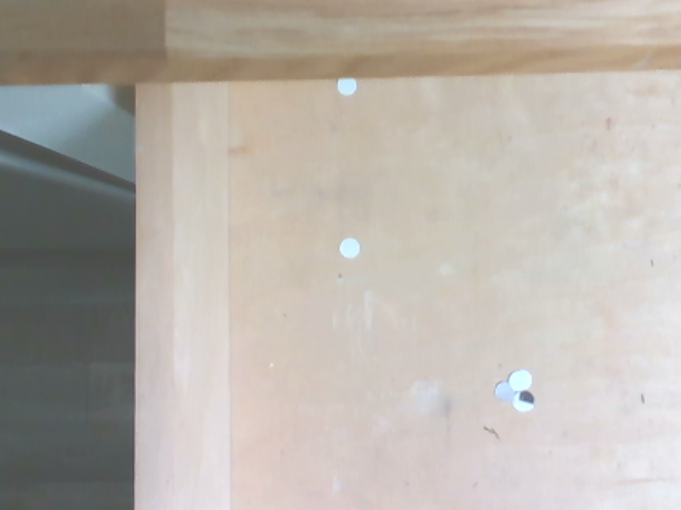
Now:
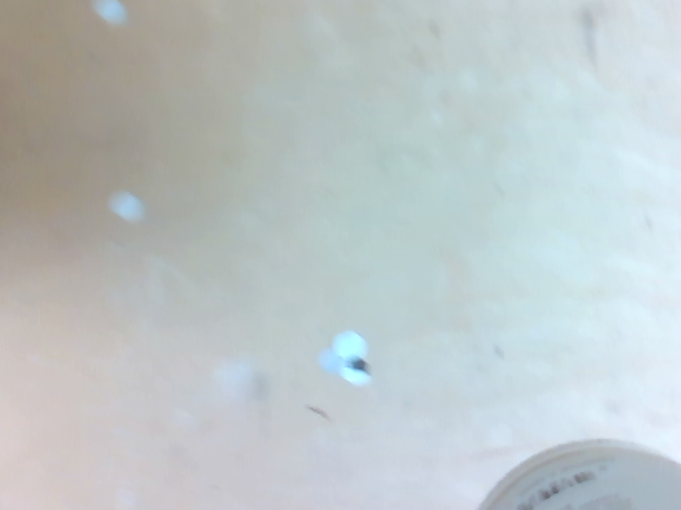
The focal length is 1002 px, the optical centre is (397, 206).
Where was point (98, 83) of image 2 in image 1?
[336, 149]
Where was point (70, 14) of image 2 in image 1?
[319, 92]
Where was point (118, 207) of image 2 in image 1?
[344, 249]
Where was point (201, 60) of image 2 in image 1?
[419, 137]
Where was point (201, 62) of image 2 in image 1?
[419, 138]
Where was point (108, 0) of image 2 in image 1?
[350, 83]
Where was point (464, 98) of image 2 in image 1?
[630, 185]
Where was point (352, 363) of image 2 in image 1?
[521, 395]
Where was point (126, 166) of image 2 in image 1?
[352, 217]
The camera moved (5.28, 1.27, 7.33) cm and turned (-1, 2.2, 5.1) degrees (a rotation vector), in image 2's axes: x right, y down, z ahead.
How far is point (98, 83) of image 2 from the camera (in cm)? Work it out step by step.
In image 1: (336, 149)
Lens distortion: small
With the camera's turn undone = (336, 149) rotated by (1, -2.2, -5.1) degrees = (292, 139)
Shift in x = 292 - 98 = 194 px
Pixels from centre = 292 - 397 = -105 px
Depth = (focal length * move right - pixels from centre * move ahead) / shift = (1002 * 5.28 - (-105) * 7.33) / 194 = (5290.56 - (-769.65)) / 194 = 6060.21 / 194 = 31.2 cm
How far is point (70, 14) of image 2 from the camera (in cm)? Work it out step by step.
In image 1: (319, 92)
Lens distortion: small
With the camera's turn undone = (319, 92) rotated by (1, -2.2, -5.1) degrees = (269, 83)
Shift in x = 269 - 70 = 199 px
Pixels from centre = 269 - 397 = -128 px
Depth = (focal length * move right - pixels from centre * move ahead) / shift = (1002 * 5.28 - (-128) * 7.33) / 199 = (5290.56 - (-938.24)) / 199 = 6228.8 / 199 = 31.3 cm
